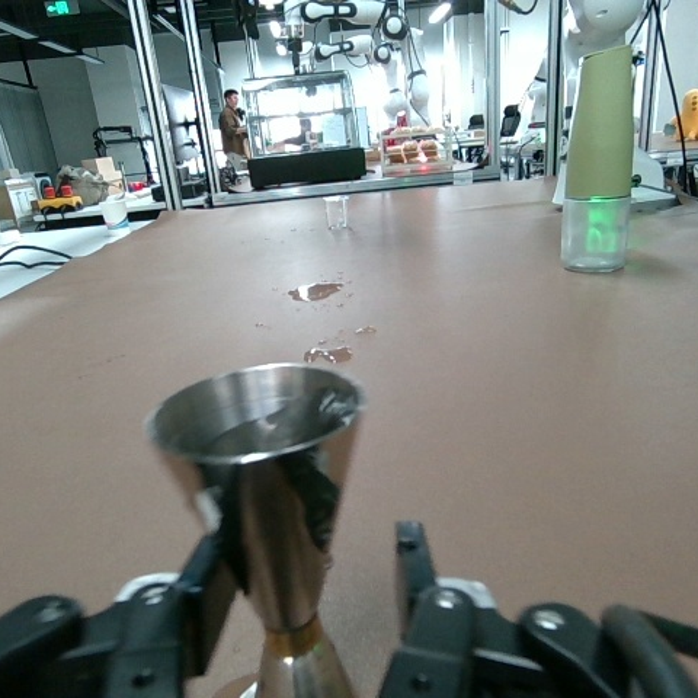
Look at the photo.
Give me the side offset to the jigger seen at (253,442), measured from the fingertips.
1.3 centimetres to the left.
